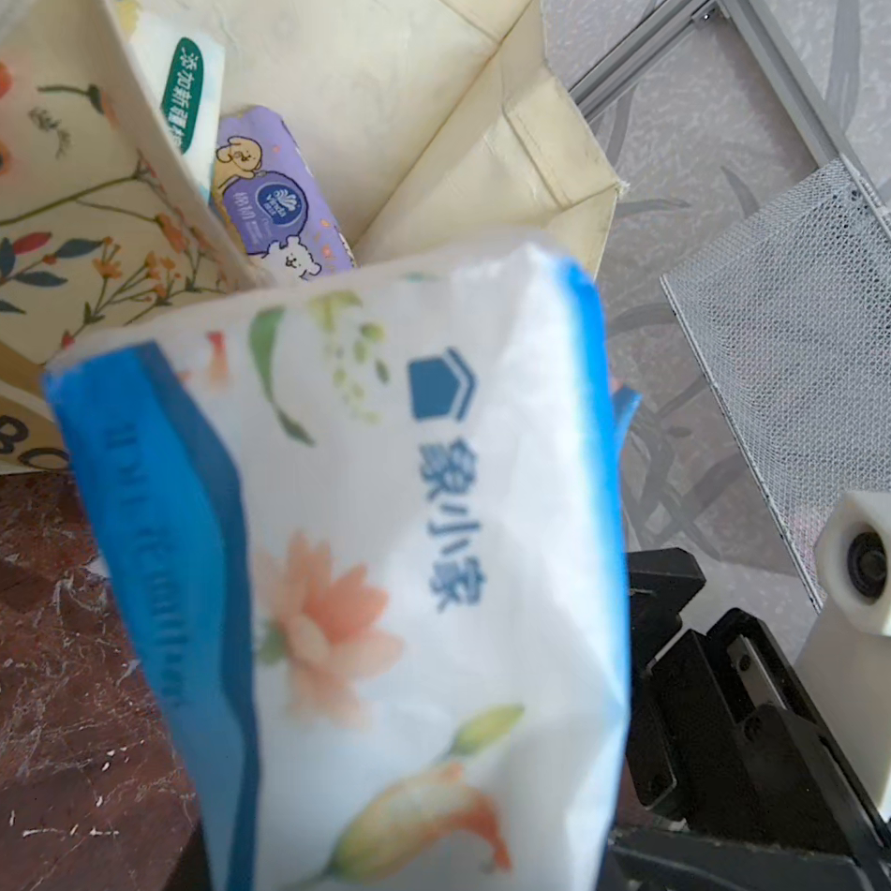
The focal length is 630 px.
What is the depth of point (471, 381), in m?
0.057
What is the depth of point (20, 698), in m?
0.310
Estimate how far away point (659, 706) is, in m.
0.255
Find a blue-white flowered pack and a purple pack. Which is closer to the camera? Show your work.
Blue-white flowered pack: at (342, 446), depth ≈ 5.7 cm
Purple pack: at (274, 208), depth ≈ 33.7 cm
Depths: 5.7 < 33.7
Closer to the camera: blue-white flowered pack
